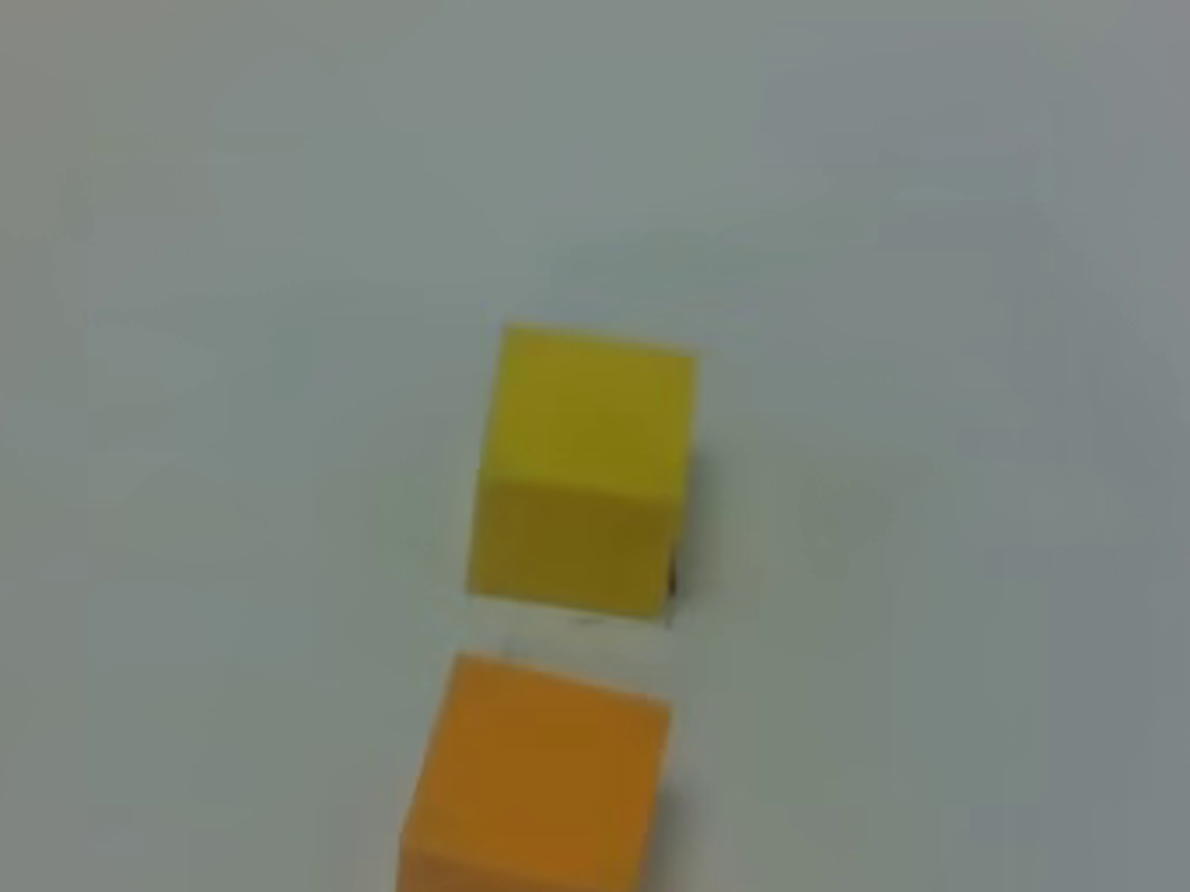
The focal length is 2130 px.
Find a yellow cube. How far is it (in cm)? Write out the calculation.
Pixel: (579, 466)
Opposite edges: (565, 607), (606, 338)
Size in the image = √((606 − 565)² + (607 − 338)²) = 272 px
Physical size ≈ 5.5 cm
Depth = focal length × physical size ÷ size in the image = 2130 × 5.5 ÷ 272 = 43.1 cm
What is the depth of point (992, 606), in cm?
44.9
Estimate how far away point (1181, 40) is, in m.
0.576
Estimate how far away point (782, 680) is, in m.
0.432
